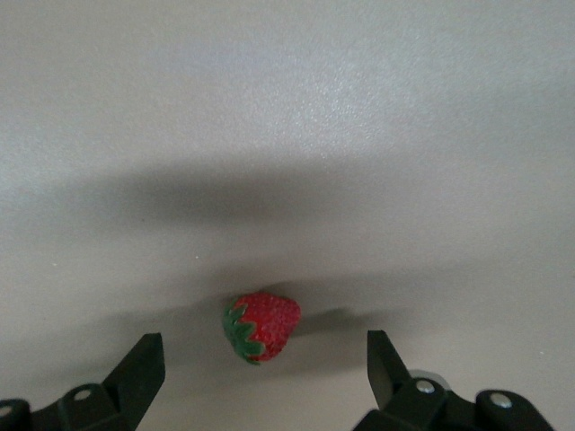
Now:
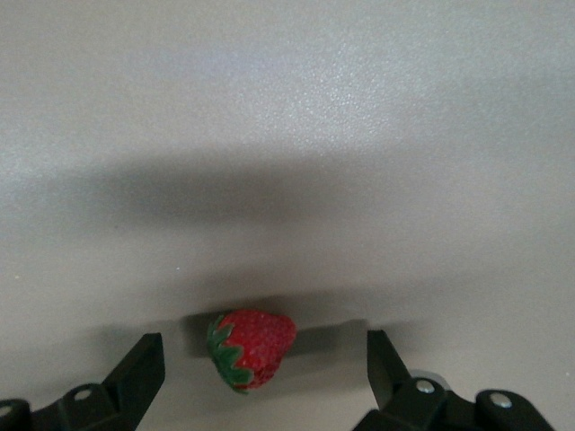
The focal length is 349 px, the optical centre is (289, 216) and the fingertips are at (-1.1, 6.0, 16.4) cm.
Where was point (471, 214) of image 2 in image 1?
[455, 209]
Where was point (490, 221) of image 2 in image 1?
[472, 216]
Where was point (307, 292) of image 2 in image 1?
[311, 278]
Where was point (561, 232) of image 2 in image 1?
[534, 226]
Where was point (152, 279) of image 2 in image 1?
[165, 270]
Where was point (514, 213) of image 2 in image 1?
[493, 209]
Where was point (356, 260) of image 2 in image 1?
[354, 250]
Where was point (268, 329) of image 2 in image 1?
[277, 309]
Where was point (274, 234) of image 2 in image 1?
[281, 227]
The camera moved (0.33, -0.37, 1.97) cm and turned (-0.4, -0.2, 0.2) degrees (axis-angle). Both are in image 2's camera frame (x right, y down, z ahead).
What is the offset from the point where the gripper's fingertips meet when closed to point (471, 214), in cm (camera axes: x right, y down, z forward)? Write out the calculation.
Same point in image 1: (455, 209)
Lens distortion: small
With the camera's turn undone = (455, 209) rotated by (0.4, 0.2, -0.2) degrees = (456, 206)
Shift in x = 456 - 471 = -15 px
Pixels from centre = 456 - 289 = 167 px
Depth = (focal length * move right - pixels from centre * move ahead) / shift = (349 * 0.33 - 167 * 1.97) / (-15) = (115.17 - 328.99) / (-15) = -213.82 / (-15) = 14.3 cm
Right of the camera = (x - centre x) * depth / focal length = (471 - 289) * 14.3 / 349 = 7.5 cm
Down from the camera = (y - centre y) * depth / focal length = (214 - 216) * 14.3 / 349 = -0.1 cm
From the fingertips = (right, down, depth) - fingertips = (7.5, -0.1, 14.3) - (-1.1, 6.0, 16.4) = (8.6, -6.1, -2.1) cm
Between the fingers? no
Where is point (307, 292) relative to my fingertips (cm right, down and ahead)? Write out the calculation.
Same point in image 1: (311, 278)
Lens distortion: small
With the camera's turn undone = (311, 278) rotated by (0.4, 0.2, -0.2) degrees = (312, 275)
Shift in y = 275 - 292 = -17 px
Pixels from centre = 275 - 216 = 59 px
Depth = (focal length * move down - pixels from centre * move ahead) / shift = (349 * (-0.37) - 59 * 1.97) / (-17) = (-129.13 - 116.23) / (-17) = -245.36 / (-17) = 14.4 cm
Right of the camera = (x - centre x) * depth / focal length = (307 - 289) * 14.4 / 349 = 0.7 cm
Down from the camera = (y - centre y) * depth / focal length = (292 - 216) * 14.4 / 349 = 3.1 cm
From the fingertips = (right, down, depth) - fingertips = (0.7, 3.1, 14.4) - (-1.1, 6.0, 16.4) = (1.8, -2.9, -2.0) cm
Between the fingers? no
